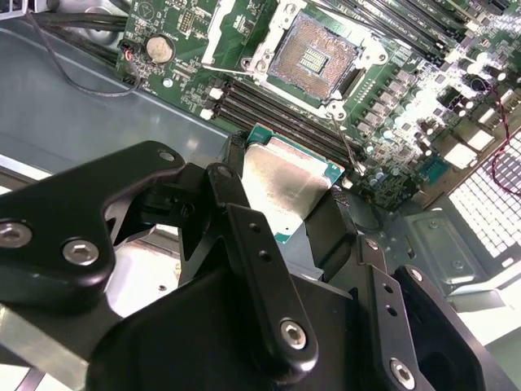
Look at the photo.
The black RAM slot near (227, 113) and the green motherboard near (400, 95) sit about 150 millimetres from each other.
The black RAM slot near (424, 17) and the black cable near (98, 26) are 253 millimetres apart.
